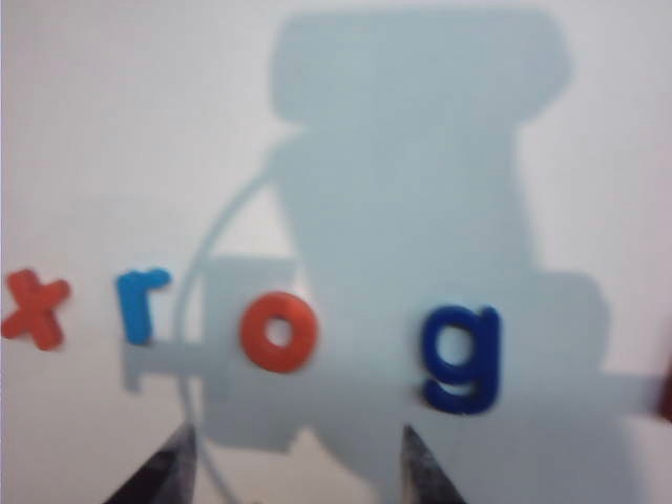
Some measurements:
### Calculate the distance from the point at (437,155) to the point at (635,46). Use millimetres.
About 60 millimetres.

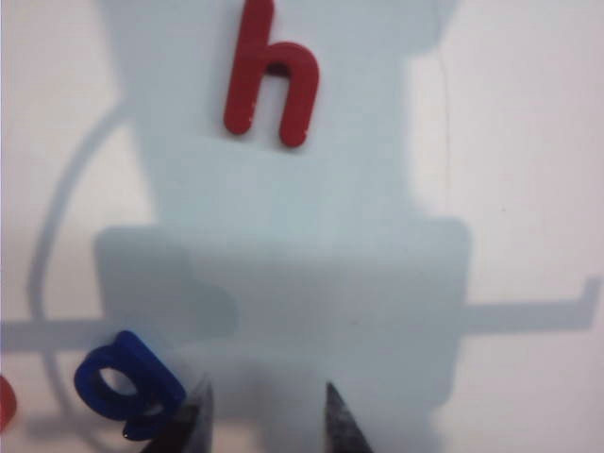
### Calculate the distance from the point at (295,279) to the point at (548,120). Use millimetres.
About 82 millimetres.

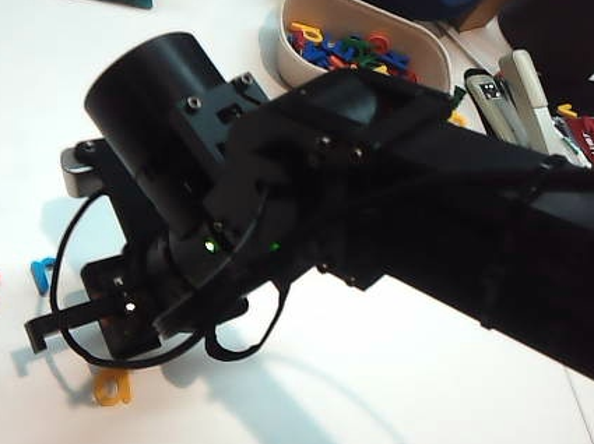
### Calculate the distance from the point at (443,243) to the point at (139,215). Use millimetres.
About 205 millimetres.

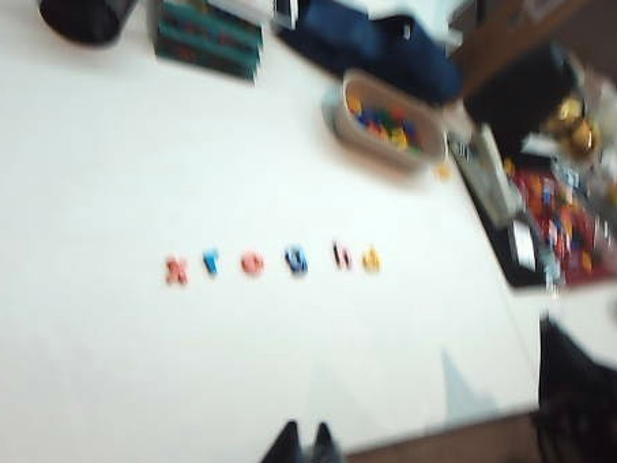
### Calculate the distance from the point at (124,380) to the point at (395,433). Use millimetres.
About 285 millimetres.

